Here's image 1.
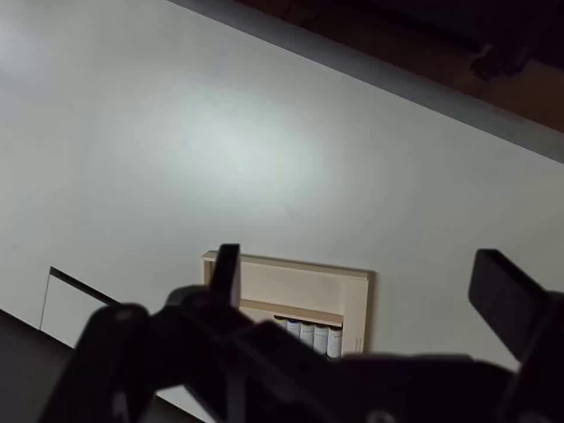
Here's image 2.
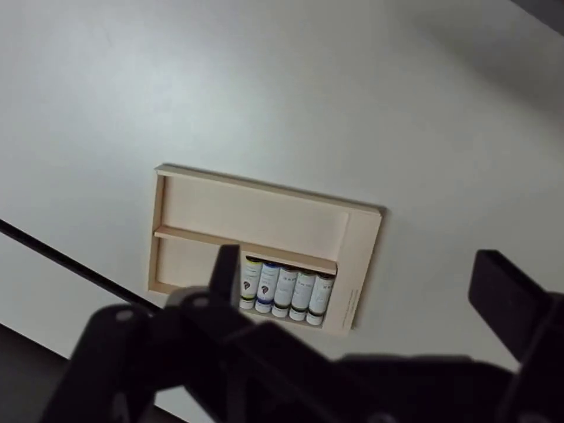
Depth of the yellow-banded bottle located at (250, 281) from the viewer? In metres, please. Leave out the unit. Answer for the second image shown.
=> 0.578
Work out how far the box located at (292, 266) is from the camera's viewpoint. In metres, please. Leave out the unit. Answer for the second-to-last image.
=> 0.722
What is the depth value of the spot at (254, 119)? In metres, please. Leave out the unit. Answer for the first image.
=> 0.667
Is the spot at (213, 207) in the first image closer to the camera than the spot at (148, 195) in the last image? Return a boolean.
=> False
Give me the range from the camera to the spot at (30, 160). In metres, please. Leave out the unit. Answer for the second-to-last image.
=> 0.802
